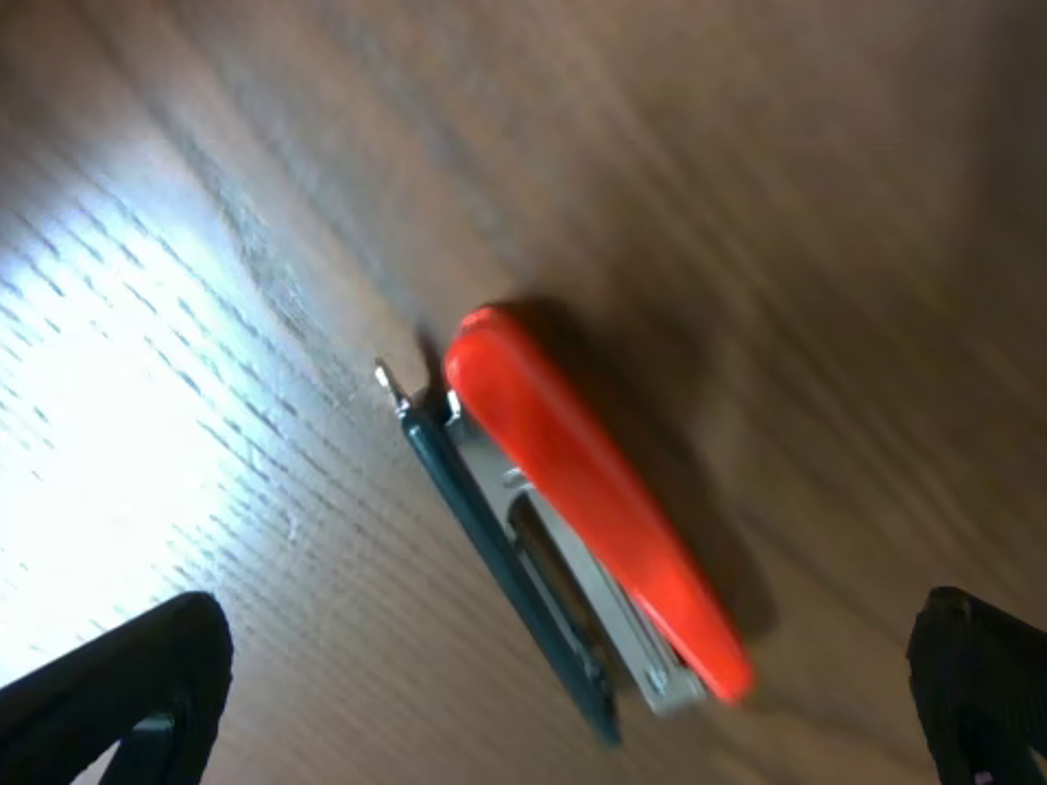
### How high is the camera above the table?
6in

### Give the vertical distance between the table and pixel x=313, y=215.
0in

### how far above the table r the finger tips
3in

